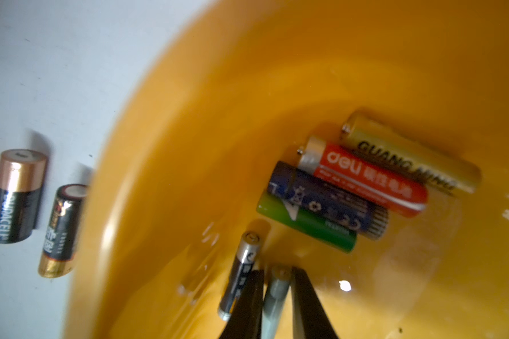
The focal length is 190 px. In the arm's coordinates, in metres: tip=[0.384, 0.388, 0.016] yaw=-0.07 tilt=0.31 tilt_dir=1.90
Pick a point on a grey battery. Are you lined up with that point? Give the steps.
Grey battery: pixel (275, 293)
Going straight down, the gripper lands at: (274, 280)
Offset right in the image ≈ 0.001 m
Offset up in the image ≈ -0.003 m
Image right, in the arm's axes = (cos(yaw), sin(yaw)) = (cos(-0.07), sin(-0.07)) = (0.998, -0.070)
Image up, in the arm's axes = (-sin(yaw), cos(yaw)) = (0.070, 0.998)
Move = offset right · image right + offset up · image up = 0.001 · (0.998, -0.070) + (-0.003) · (0.070, 0.998) = (0.001, -0.003) m
New position = tip + move = (0.384, 0.388) + (0.001, -0.003) = (0.385, 0.385) m
Length of the move = √(0.001² + (-0.003)²) = 0.003 m
Lined up (within 0.02 m)? 0.003 < 0.02, so yes
